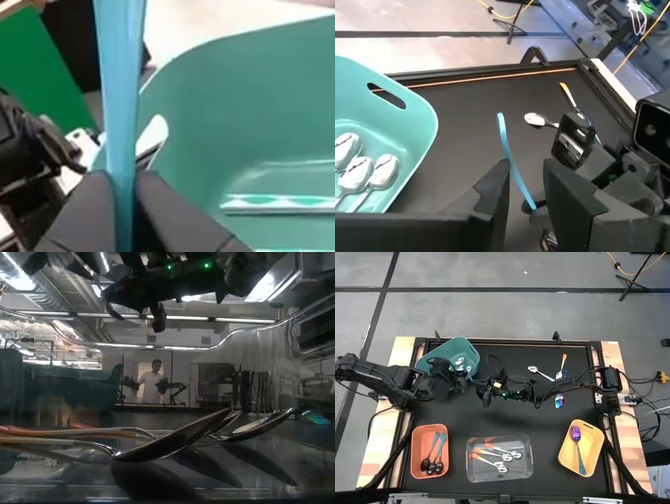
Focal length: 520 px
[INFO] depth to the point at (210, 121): 44.0 cm.
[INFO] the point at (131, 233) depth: 9.0 cm.
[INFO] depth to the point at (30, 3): 131.1 cm.
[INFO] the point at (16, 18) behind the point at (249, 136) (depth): 85.9 cm.
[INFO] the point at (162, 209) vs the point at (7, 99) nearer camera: The point at (162, 209).
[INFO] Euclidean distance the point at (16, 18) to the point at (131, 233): 131.0 cm.
